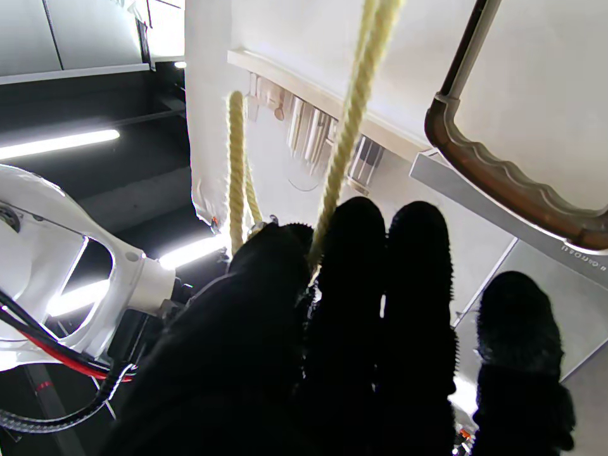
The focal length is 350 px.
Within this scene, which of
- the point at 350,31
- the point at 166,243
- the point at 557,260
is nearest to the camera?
the point at 557,260

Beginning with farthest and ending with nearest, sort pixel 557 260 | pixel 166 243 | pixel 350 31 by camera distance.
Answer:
pixel 166 243
pixel 350 31
pixel 557 260

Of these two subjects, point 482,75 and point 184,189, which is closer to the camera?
point 482,75

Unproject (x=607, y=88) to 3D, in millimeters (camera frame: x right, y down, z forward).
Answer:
(333, -153, 358)

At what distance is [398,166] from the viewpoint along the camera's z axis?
569mm

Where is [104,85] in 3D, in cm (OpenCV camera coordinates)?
(-235.8, -169.5, 439.6)

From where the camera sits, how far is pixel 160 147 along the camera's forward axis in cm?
411.2

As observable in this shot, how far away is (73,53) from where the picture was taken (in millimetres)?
4005

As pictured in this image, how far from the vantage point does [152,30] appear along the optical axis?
389.9 cm

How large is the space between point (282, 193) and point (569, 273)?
60.8 centimetres

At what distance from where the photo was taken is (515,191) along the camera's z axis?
0.163 metres

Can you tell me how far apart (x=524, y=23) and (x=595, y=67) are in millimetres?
96

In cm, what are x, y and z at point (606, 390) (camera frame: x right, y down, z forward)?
(40.4, 21.6, 41.5)

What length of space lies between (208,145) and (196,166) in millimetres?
115

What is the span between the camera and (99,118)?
4268 mm

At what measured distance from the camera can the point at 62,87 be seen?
4276 millimetres

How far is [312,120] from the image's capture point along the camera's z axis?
0.716 meters

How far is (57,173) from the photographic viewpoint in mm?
3655

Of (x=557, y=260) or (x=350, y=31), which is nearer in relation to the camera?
(x=557, y=260)

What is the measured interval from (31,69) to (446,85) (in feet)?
16.896

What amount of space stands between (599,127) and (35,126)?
5019mm

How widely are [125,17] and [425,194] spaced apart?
4.499 m

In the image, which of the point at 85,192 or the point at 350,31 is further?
the point at 85,192
